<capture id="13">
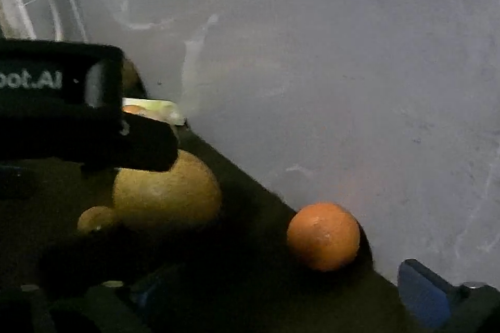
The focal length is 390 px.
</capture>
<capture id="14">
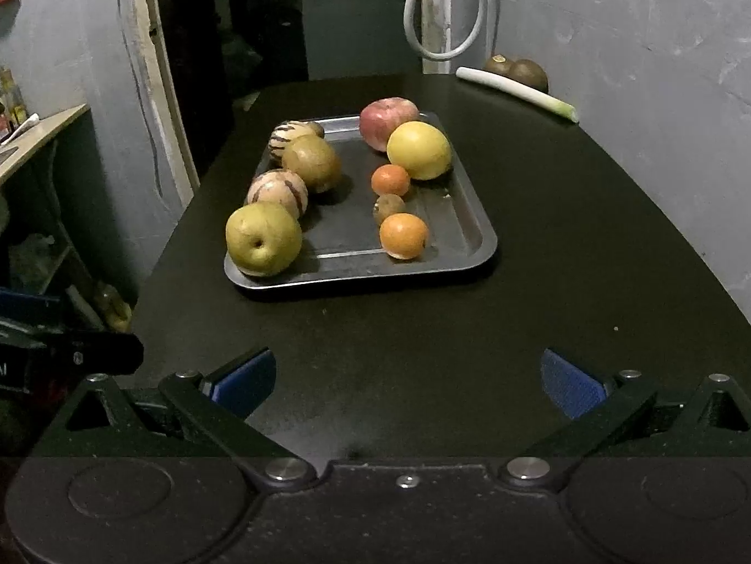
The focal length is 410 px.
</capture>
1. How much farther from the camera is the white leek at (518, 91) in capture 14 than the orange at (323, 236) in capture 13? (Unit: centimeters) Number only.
41.4
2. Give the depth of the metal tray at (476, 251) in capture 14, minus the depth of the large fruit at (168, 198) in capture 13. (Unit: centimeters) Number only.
12.3
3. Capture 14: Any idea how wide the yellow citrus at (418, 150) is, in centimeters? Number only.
6.5
